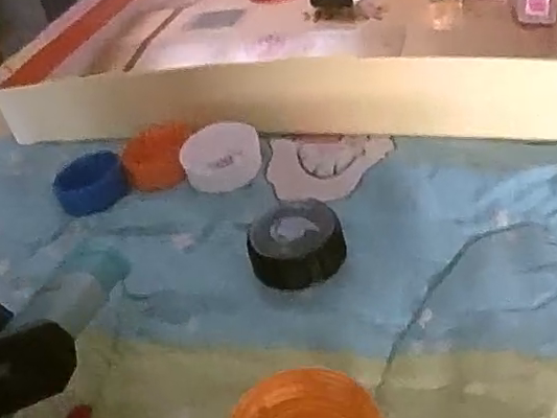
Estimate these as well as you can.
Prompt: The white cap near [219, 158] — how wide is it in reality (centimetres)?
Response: about 3.0cm

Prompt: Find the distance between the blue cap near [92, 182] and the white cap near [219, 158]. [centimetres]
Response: about 5.7cm

